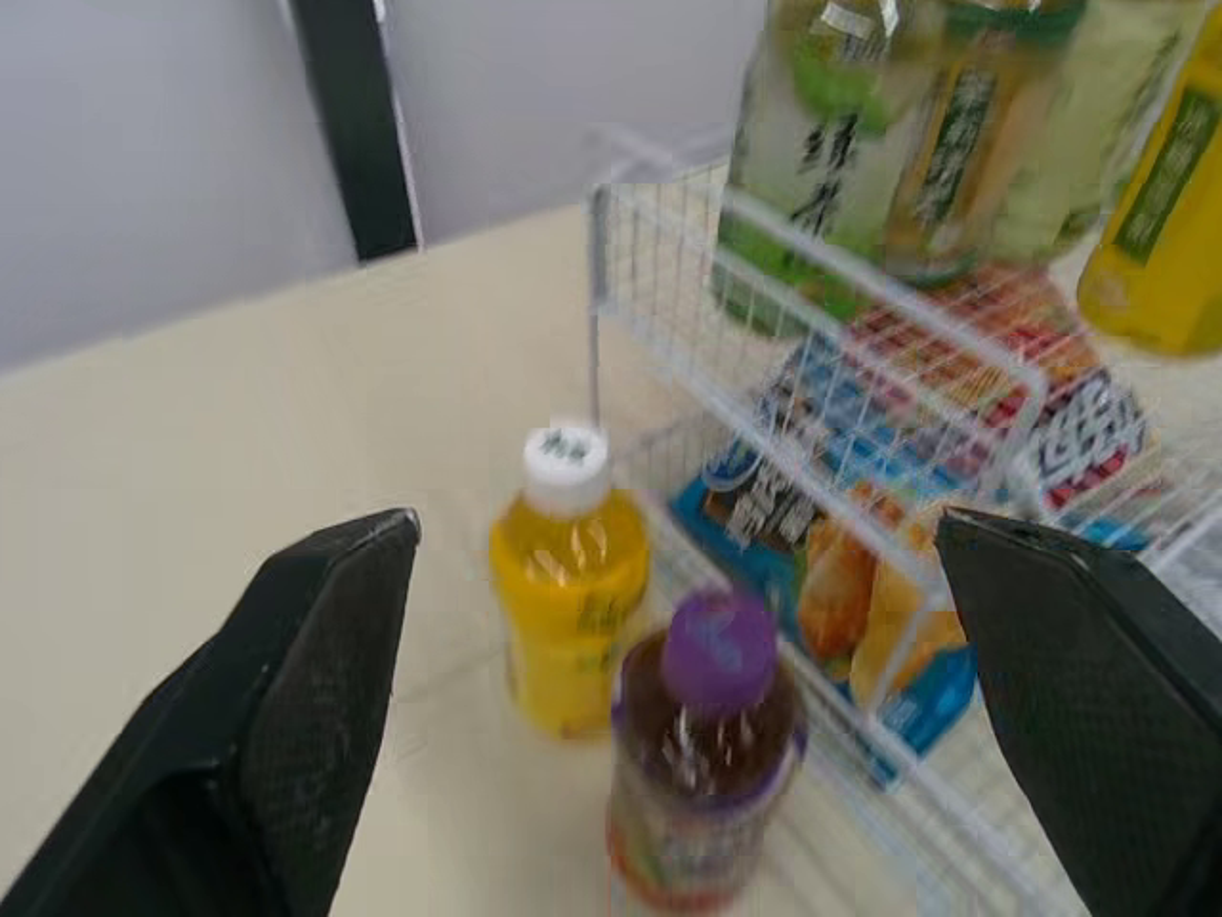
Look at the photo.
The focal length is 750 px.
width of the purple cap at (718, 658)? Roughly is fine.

approximately 3 cm

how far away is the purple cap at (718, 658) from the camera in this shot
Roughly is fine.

approximately 19 cm

